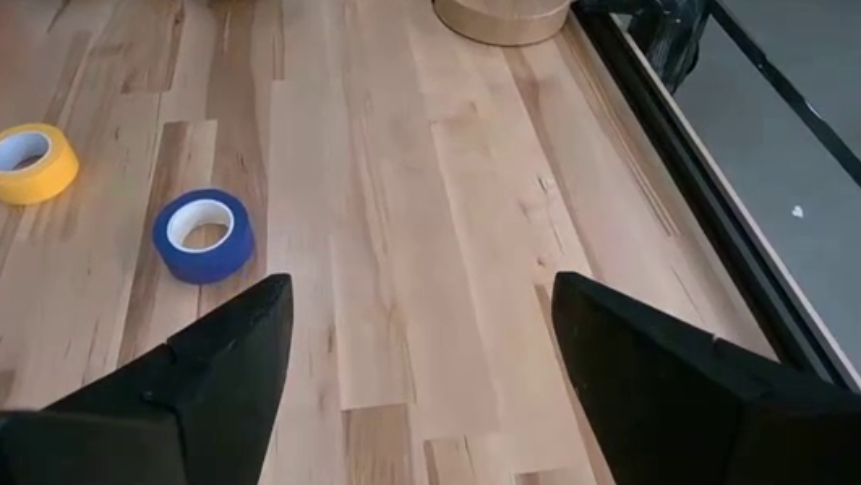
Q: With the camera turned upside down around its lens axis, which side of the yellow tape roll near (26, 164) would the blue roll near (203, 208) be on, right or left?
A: Left
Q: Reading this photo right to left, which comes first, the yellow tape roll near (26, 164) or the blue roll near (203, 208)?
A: The blue roll
